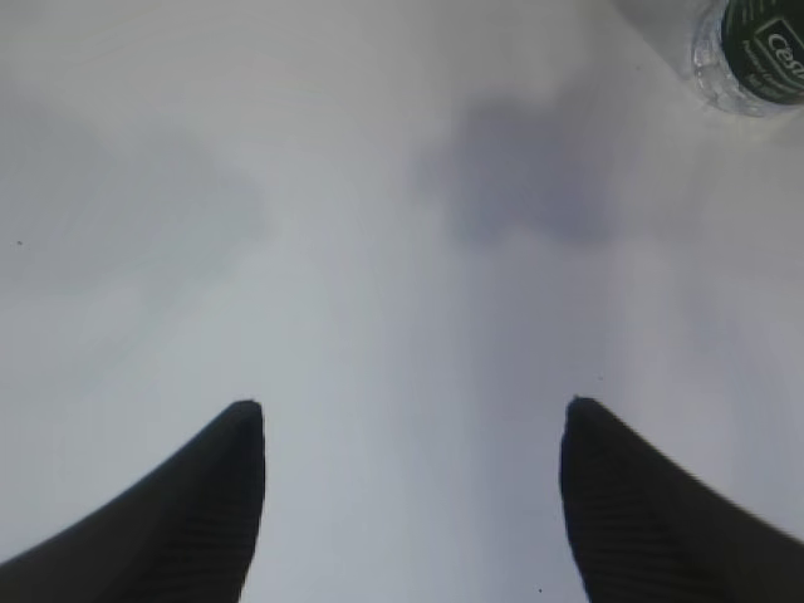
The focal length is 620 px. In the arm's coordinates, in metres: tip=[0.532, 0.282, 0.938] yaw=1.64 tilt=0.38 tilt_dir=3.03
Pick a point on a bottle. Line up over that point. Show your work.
Bottle: at (749, 40)
Going straight down, the gripper lands at: (382, 352)
Gap right in the picture ≈ 0.143 m
Gap up in the picture ≈ 0.129 m
Picture right, in the arm's axes = (cos(yaw), sin(yaw)) = (cos(1.64), sin(1.64)) = (-0.069, 0.998)
Picture up, in the arm's axes = (-sin(yaw), cos(yaw)) = (-0.998, -0.069)
Move = gap right × picture right + gap up × picture up = 0.143 × (-0.069, 0.998) + 0.129 × (-0.998, -0.069) = (-0.139, 0.134) m
Goal = tip + move = (0.532, 0.282) + (-0.139, 0.134) = (0.393, 0.416) m
Distance to move = √((-0.139)² + 0.134²) = 0.193 m
Lined up before moving (within 0.02 m)? 0.193 ≥ 0.02, so no
